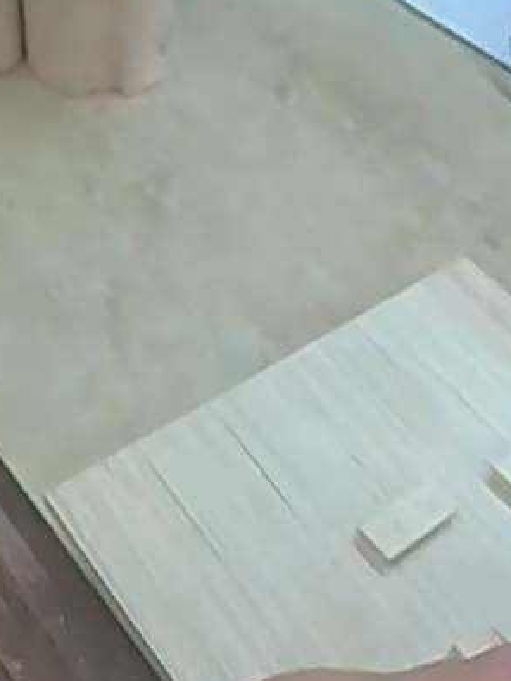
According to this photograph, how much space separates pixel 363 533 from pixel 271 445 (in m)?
0.05

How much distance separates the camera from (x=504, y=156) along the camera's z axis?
1.782ft

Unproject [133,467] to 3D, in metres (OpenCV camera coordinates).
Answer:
(-0.044, 0.046, 0.385)

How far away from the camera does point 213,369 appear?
456 mm

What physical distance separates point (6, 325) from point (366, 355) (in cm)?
15.4

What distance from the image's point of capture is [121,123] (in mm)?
528

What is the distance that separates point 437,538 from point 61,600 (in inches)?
5.42

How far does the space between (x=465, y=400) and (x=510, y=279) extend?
0.347ft

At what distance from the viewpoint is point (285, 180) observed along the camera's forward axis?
20.31 inches

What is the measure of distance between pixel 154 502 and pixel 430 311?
0.465 ft

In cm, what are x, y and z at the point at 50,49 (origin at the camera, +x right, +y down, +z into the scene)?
(-10.4, -14.8, 52.9)

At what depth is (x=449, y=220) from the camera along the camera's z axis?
0.52m

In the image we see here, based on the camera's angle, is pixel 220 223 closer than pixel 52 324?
No

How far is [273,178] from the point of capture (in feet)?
1.69

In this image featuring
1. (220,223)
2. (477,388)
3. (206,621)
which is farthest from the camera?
(220,223)

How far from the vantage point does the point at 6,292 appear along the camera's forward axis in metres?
0.46

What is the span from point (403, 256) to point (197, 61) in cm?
15.4

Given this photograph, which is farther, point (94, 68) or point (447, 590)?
point (94, 68)

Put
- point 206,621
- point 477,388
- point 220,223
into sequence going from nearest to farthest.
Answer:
point 206,621
point 477,388
point 220,223

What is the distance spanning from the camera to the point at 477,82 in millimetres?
573

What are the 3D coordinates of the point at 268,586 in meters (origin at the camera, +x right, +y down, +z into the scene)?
(0.004, 0.083, 0.361)

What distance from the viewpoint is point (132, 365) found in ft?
1.46
